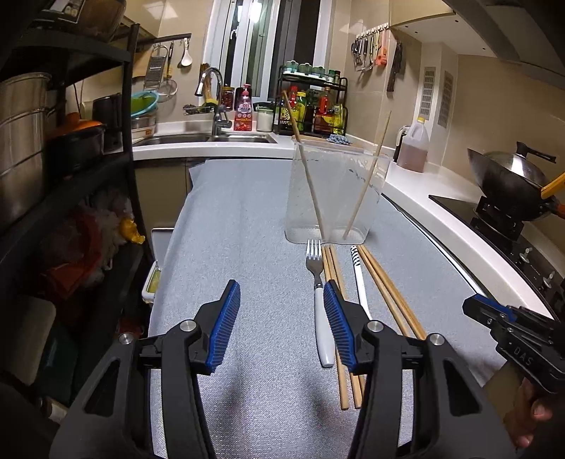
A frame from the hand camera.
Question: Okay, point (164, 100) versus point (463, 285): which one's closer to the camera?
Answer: point (463, 285)

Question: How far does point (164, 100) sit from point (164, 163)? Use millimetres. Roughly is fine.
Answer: 636

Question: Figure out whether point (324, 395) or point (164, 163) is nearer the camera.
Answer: point (324, 395)

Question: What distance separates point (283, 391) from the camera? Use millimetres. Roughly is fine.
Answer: 147

